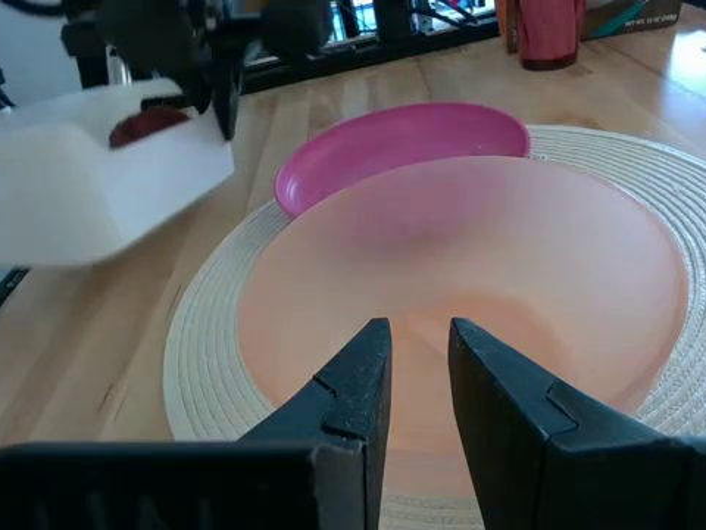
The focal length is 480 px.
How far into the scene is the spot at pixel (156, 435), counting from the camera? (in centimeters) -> 24.4 cm.
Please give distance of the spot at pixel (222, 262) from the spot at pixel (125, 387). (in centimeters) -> 10.8 cm.
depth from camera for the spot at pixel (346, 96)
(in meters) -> 0.583 m.
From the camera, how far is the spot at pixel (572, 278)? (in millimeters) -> 227 mm.
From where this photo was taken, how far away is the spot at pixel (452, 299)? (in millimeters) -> 261 mm.
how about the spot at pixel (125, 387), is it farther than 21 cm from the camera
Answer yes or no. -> Yes.
